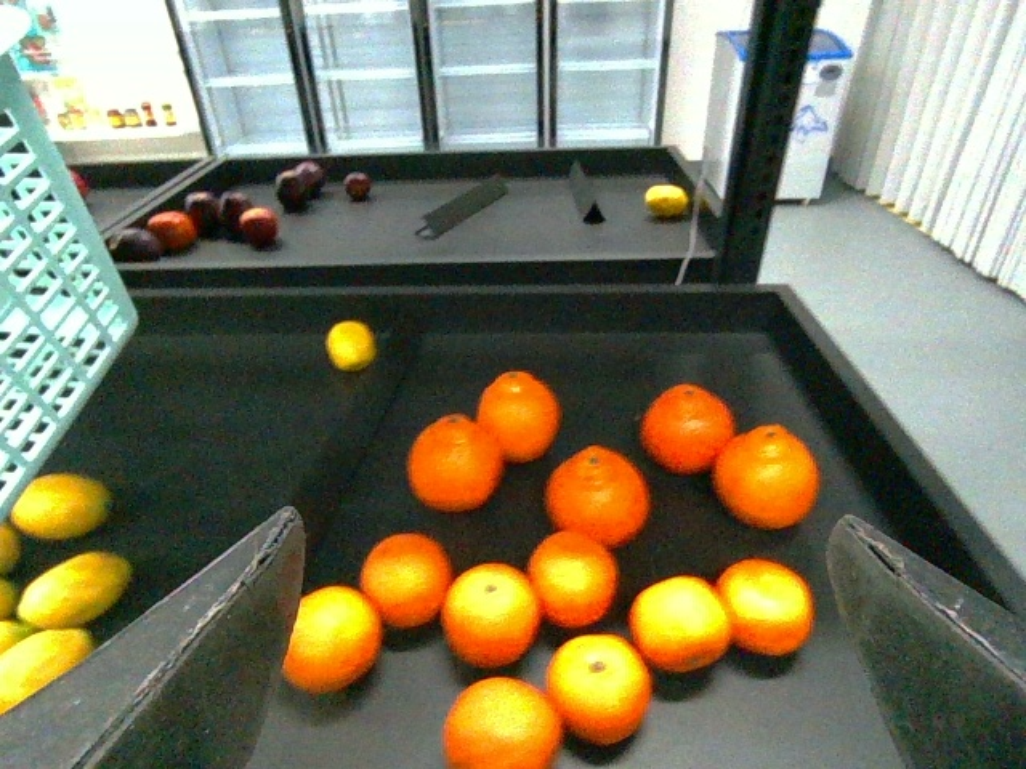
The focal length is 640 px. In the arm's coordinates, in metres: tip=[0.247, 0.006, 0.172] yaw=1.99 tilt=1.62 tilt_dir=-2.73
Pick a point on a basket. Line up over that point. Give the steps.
Basket: at (69, 319)
Going straight down, the gripper lands: below the image
Offset right in the image ≈ -0.289 m
Offset up in the image ≈ 0.295 m
Image right, in the arm's axes = (cos(yaw), sin(yaw)) = (cos(1.99), sin(1.99)) = (-0.407, 0.913)
Image up, in the arm's axes = (-sin(yaw), cos(yaw)) = (-0.913, -0.407)
Move = offset right × image right + offset up × image up = -0.289 × (-0.407, 0.913) + 0.295 × (-0.913, -0.407) = (-0.152, -0.384) m
Target = tip + move = (0.247, 0.006) + (-0.152, -0.384) = (0.095, -0.378) m
Length of the move = √((-0.152)² + (-0.384)²) = 0.413 m
Already lined up (within 0.02 m)? 0.413 ≥ 0.02, so no
